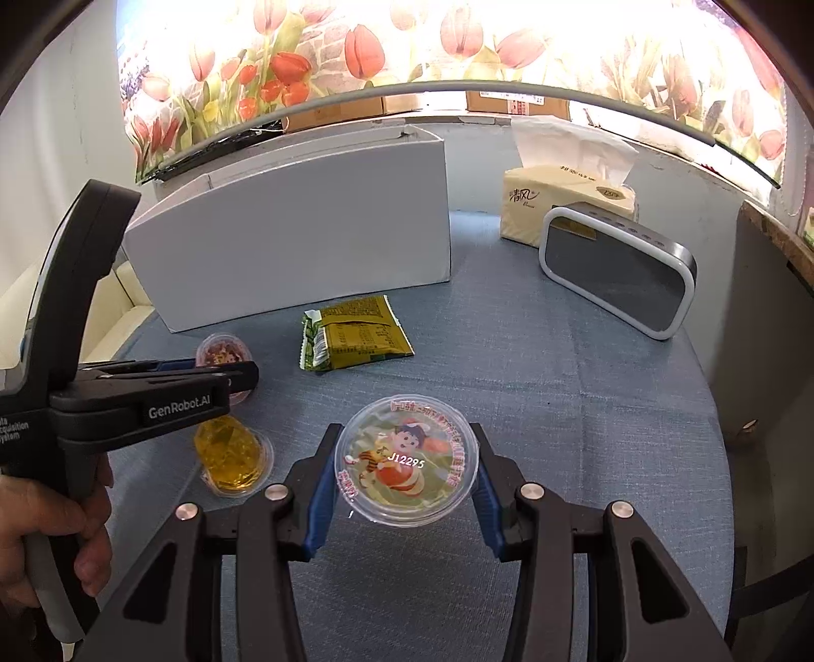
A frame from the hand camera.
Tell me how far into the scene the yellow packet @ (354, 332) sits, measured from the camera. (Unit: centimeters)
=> It's about 20 cm away.
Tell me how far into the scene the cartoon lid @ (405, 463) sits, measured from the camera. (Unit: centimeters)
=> 9 cm from the camera.
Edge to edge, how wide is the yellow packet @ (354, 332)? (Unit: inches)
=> 3 in
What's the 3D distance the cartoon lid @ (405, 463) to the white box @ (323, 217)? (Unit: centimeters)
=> ~18 cm
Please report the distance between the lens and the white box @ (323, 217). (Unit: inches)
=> It's about 8 in away.
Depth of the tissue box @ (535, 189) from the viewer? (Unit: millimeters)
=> Roughly 249 mm.
